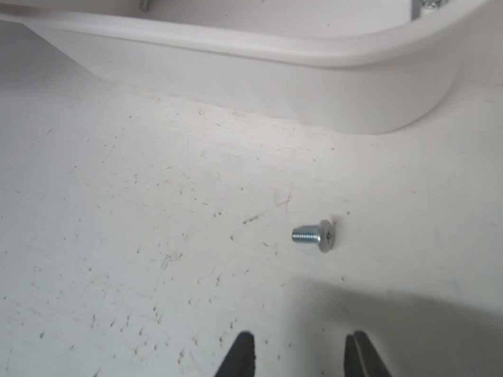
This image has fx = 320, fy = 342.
> Report fingertip-to-loose screw range.
[a] 4.4 cm
[b] 6.5 cm
[c] 3.0 cm
[a]
